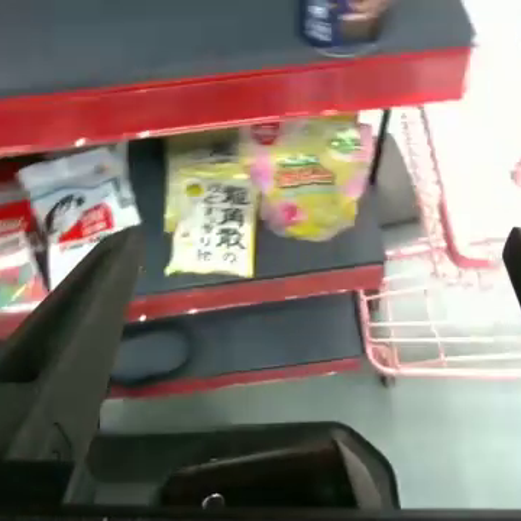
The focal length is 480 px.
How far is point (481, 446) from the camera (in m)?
1.09
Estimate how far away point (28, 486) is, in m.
0.06
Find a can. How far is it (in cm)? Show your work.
Pixel: (340, 22)
Opposite edges: (300, 28), (381, 28)
Span in pixels = 381 - 300 = 81 px
Real span ≈ 5.4 cm
Distance from the camera = focal length · real span / span in pixels = 480 · 5.4 / 81 = 32.0 cm
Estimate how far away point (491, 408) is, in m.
1.12
